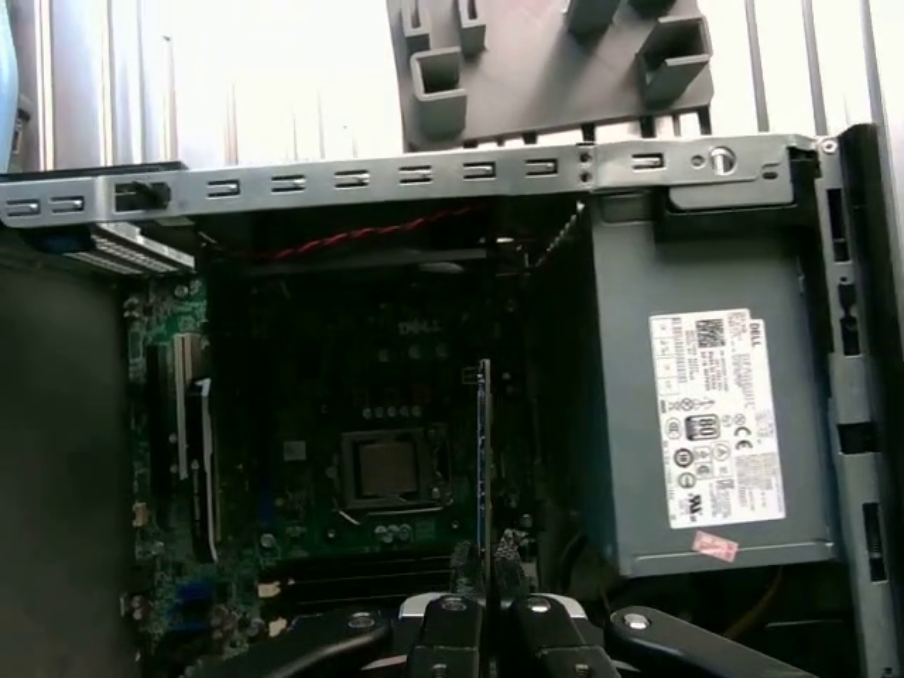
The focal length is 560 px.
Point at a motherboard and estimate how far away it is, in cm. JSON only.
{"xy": [305, 430], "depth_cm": 34.4}
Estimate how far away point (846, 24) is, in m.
0.375
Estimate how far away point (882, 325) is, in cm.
19.5
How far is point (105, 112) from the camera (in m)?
0.364
